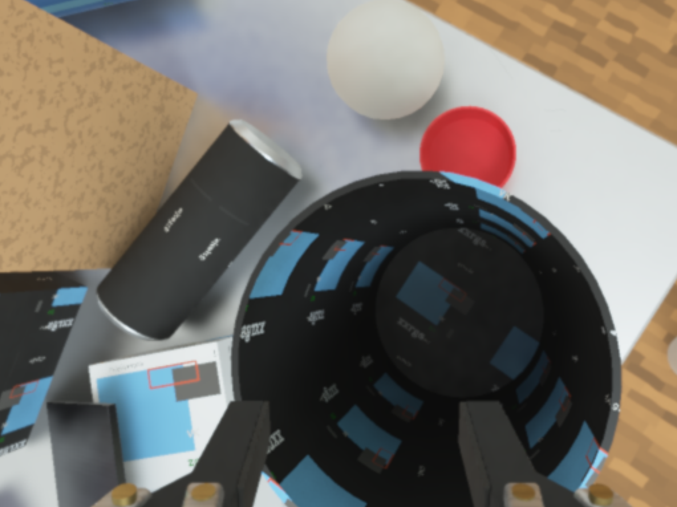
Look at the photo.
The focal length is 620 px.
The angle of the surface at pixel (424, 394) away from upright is 4 degrees.
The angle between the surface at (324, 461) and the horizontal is 88 degrees.
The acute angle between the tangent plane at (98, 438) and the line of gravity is 53 degrees.
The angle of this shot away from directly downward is 15 degrees.
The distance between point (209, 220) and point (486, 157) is 16.4 cm.
